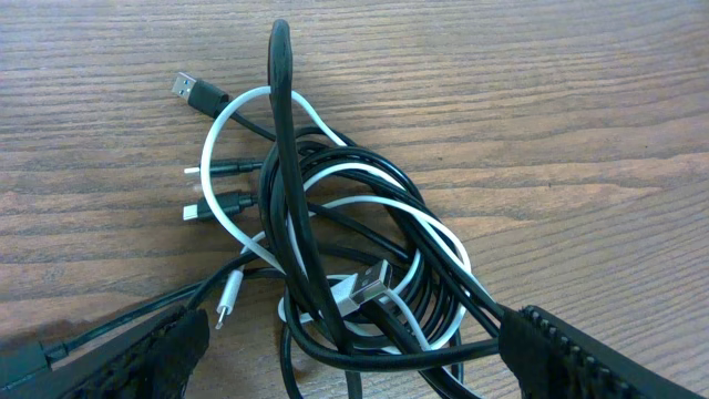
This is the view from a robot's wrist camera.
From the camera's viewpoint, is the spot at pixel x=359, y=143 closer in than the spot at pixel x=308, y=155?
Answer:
Nope.
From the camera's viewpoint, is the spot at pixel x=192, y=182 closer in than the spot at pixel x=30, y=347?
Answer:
Nope.
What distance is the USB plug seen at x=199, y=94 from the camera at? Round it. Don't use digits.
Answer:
Nineteen centimetres.
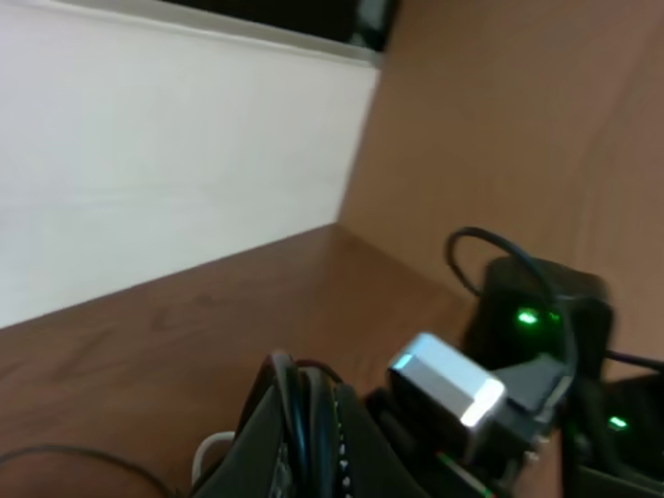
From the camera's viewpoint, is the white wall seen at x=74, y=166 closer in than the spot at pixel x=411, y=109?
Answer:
Yep.
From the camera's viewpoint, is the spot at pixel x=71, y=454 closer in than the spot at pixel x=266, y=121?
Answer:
Yep.
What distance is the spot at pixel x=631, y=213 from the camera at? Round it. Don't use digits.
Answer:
Seventy-four centimetres.
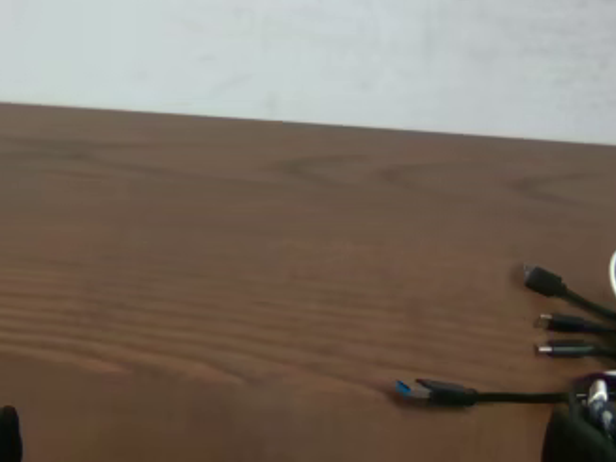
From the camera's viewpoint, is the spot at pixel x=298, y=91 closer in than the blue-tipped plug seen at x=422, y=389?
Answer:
Nope.
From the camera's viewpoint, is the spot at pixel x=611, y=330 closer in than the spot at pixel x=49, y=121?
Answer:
Yep.
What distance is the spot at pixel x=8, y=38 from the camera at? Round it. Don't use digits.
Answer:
Fifty-nine centimetres.
